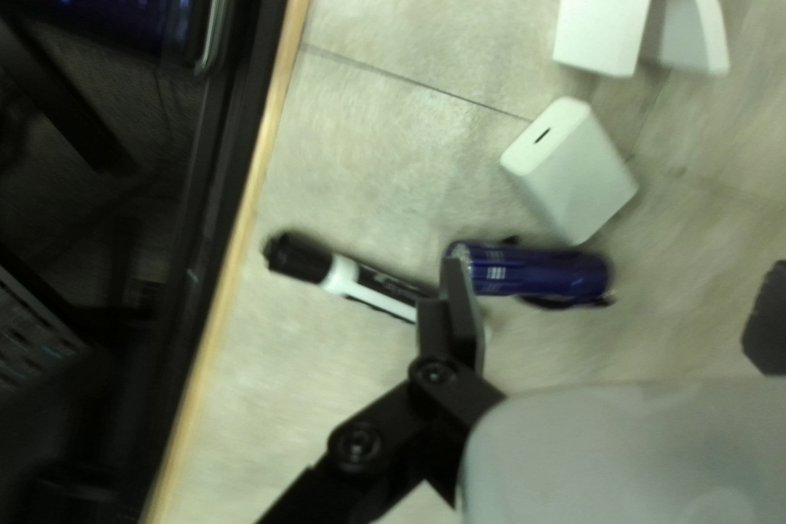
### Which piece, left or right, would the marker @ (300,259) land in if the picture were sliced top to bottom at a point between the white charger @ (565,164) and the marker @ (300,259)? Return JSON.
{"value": "left"}

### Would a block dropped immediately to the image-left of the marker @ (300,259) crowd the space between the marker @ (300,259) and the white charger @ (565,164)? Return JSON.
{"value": "no"}

